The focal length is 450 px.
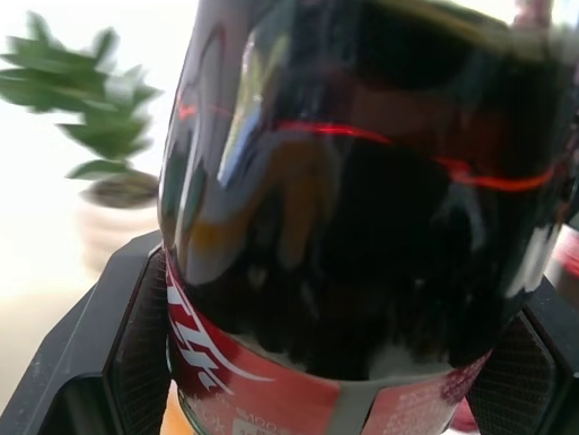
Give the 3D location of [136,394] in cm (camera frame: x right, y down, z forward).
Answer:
(-2.2, 2.6, 6.4)

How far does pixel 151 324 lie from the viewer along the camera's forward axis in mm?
69

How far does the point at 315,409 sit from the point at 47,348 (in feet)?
0.124

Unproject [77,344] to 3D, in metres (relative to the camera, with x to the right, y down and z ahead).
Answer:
(-0.029, 0.017, 0.060)

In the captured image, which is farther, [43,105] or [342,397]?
[43,105]

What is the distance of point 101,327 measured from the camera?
0.203 feet

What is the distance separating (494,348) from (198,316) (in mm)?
48

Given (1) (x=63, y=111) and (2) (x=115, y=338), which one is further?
(1) (x=63, y=111)

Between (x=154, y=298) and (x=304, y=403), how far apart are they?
2.9 centimetres

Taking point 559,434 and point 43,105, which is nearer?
point 559,434

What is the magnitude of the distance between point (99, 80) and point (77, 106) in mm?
29

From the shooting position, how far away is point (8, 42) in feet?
1.021

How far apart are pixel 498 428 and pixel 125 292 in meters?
0.062

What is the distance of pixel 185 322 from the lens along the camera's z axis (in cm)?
6.3

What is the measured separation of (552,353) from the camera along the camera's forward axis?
2.50 inches

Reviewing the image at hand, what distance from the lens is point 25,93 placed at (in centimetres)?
31.8

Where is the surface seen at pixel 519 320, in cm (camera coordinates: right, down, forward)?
(3.4, 1.5, 6.9)

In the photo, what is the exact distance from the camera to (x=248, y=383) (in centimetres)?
6.0

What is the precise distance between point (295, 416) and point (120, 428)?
2.4 cm

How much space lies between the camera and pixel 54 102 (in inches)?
13.31

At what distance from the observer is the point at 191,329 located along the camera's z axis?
62 mm
